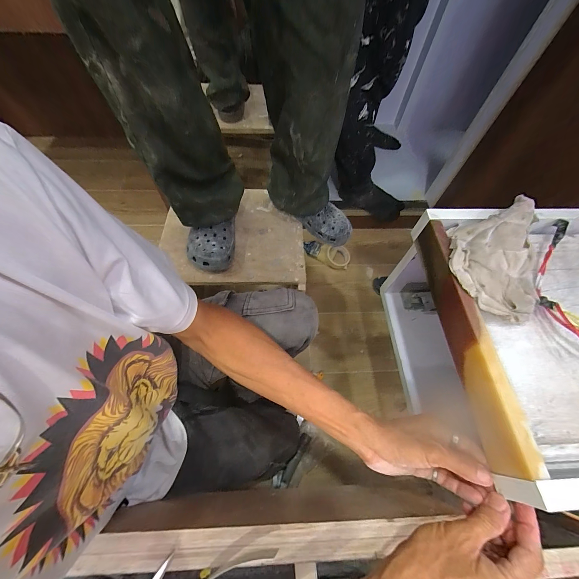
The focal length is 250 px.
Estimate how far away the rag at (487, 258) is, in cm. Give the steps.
Endpoints: (519, 195), (519, 322)
Actual size ≈ 17.0 cm
Apparent size = 322 − 195 = 127 px
Depth = focal length × actual size / apparent size = 250 × 17.0 / 127 = 33.5 cm
